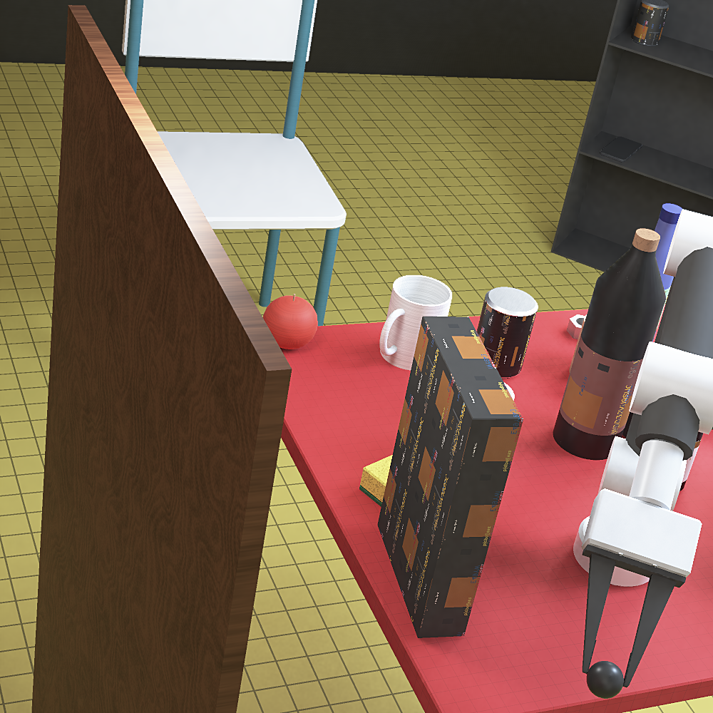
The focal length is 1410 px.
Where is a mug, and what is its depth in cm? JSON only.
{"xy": [408, 314], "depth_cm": 190.8}
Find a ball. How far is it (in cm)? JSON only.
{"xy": [604, 679], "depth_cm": 130.0}
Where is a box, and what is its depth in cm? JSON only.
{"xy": [447, 474], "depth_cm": 142.1}
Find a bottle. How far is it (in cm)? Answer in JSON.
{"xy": [611, 351], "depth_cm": 175.3}
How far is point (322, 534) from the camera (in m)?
2.83
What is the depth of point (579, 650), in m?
1.53
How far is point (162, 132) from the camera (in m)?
3.20
